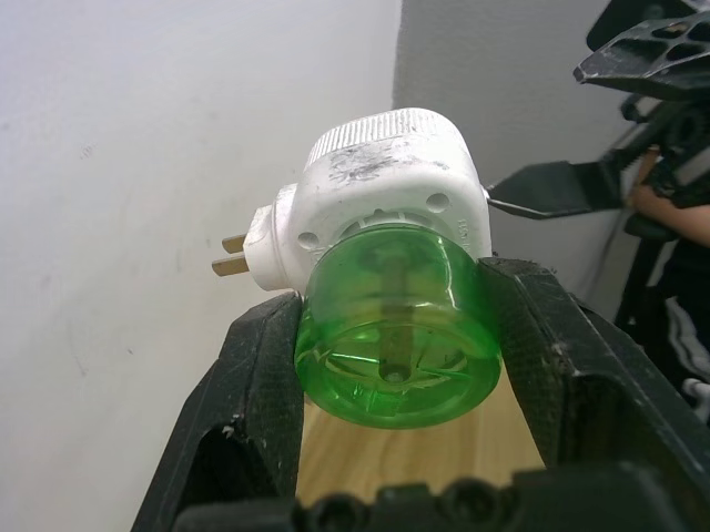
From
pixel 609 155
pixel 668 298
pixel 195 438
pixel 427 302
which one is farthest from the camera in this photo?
pixel 668 298

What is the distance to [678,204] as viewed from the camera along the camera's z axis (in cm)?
18.9

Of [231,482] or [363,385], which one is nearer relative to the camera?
[231,482]

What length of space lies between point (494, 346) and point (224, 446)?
55 millimetres

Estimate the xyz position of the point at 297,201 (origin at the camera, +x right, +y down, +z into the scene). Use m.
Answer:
(-0.014, -0.016, 0.106)

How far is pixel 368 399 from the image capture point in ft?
0.325

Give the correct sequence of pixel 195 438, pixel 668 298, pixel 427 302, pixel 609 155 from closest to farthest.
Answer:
pixel 195 438 < pixel 427 302 < pixel 609 155 < pixel 668 298

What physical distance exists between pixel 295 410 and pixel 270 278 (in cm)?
4.4

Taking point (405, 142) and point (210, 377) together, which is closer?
point (210, 377)

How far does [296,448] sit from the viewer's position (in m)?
0.082

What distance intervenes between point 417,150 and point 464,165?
12 millimetres

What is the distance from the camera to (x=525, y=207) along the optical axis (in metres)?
0.176

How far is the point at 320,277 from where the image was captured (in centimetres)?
9.9

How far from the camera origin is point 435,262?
0.093 m

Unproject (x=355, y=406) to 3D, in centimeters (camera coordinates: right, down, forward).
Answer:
(0.0, 3.2, 9.9)

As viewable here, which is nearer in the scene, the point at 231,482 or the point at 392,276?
the point at 231,482

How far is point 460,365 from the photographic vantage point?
9.2cm

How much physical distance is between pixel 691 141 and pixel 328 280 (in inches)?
6.30

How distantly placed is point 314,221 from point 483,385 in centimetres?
5.4

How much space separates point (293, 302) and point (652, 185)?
0.602 feet

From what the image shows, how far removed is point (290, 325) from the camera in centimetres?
9.1

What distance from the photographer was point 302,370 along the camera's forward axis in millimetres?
92

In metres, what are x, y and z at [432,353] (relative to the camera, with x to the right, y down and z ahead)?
(0.016, 0.018, 0.091)
